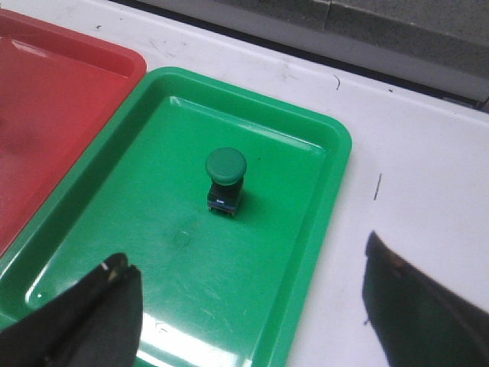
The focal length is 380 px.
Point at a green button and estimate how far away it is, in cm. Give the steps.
Position in the image: (226, 162)
Edges: (212, 179), (239, 152)
Size in the image = √((239 - 212)² + (179 - 152)²) = 38 px
Real size ≈ 3.6 cm
Distance from the camera = focal length · real size / size in the image = 380 · 3.6 / 38 = 36.0 cm
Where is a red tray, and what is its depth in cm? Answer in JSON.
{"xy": [65, 79], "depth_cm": 48.7}
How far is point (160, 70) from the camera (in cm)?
46.7
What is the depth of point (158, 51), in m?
0.53
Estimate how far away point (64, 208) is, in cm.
37.4
